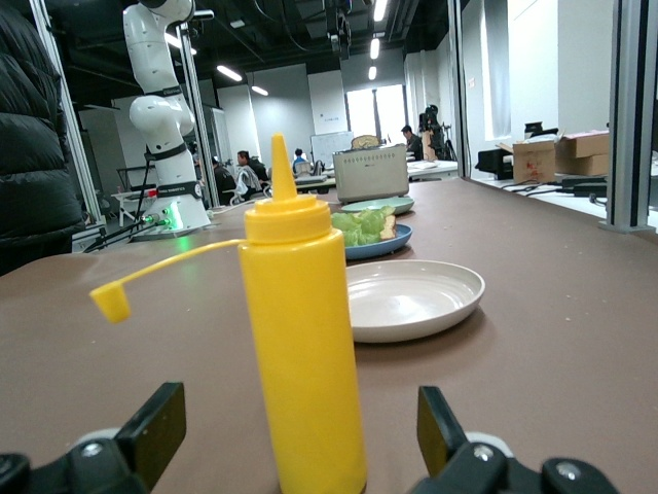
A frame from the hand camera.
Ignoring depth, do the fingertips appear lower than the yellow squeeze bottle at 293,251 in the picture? yes
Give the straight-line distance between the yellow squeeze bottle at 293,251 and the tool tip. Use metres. about 0.059 metres
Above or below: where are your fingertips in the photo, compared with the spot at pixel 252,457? above
